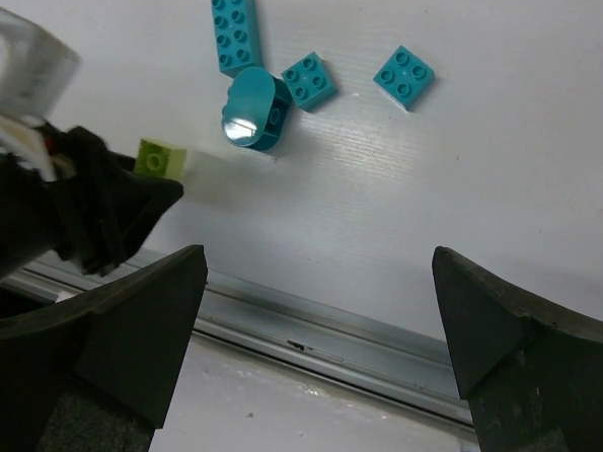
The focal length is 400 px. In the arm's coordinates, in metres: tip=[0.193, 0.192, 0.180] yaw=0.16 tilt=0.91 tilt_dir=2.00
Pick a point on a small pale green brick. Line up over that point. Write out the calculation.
Small pale green brick: pixel (160, 160)
Going straight down, the gripper lands at: (397, 230)
Offset right in the image ≈ -0.181 m
Offset up in the image ≈ 0.054 m
Image right, in the arm's axes = (cos(yaw), sin(yaw)) = (cos(0.16), sin(0.16)) = (0.987, 0.159)
Image up, in the arm's axes = (-sin(yaw), cos(yaw)) = (-0.159, 0.987)
Move = offset right * image right + offset up * image up = -0.181 * (0.987, 0.159) + 0.054 * (-0.159, 0.987) = (-0.187, 0.025) m
Goal = tip + move = (0.193, 0.192) + (-0.187, 0.025) = (0.006, 0.217) m
Distance to move = sqrt((-0.187)^2 + 0.025^2) = 0.189 m
Lined up already (within 0.02 m)? 0.189 >= 0.02, so no
